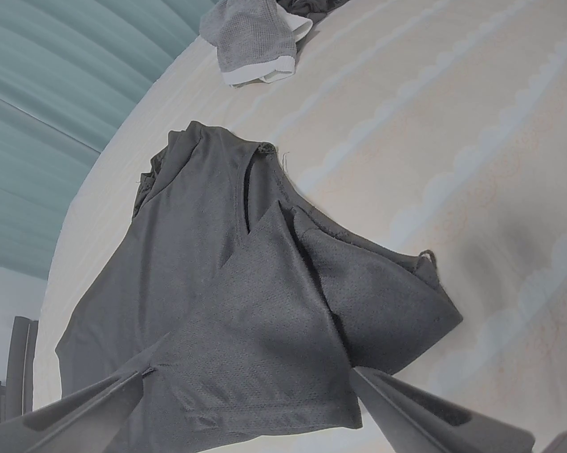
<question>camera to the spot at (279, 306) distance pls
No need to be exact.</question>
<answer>141 millimeters</answer>
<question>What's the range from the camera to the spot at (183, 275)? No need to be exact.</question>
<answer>208 millimeters</answer>
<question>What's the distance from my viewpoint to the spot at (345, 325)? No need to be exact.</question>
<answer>122 millimeters</answer>
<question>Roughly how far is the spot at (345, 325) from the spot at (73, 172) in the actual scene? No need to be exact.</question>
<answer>1878 millimeters</answer>
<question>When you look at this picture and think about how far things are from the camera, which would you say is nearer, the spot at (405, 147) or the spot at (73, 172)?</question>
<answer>the spot at (405, 147)</answer>
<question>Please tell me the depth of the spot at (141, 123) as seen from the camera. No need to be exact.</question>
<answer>653 millimeters</answer>
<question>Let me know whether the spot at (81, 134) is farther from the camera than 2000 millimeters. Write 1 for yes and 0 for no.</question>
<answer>0</answer>
